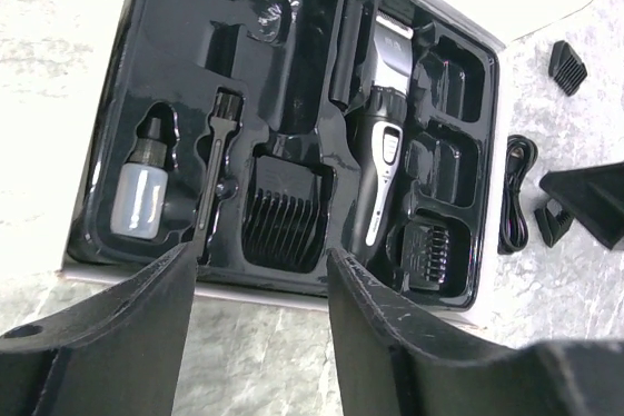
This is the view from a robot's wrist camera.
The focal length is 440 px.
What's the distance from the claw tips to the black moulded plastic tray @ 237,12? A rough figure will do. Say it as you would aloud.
One hundred sixty-eight millimetres.
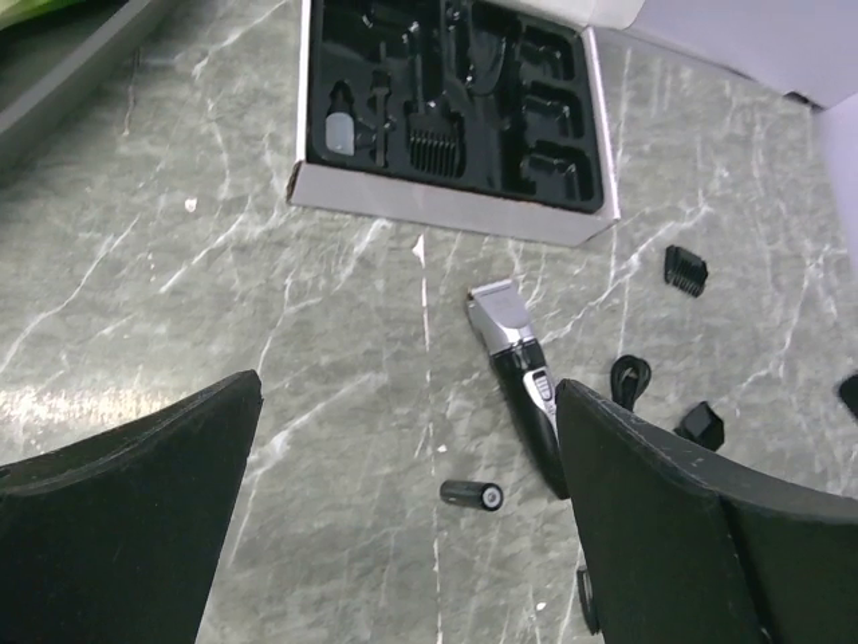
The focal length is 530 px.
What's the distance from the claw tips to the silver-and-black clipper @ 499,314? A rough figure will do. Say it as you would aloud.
Two hundred seventy-one millimetres.
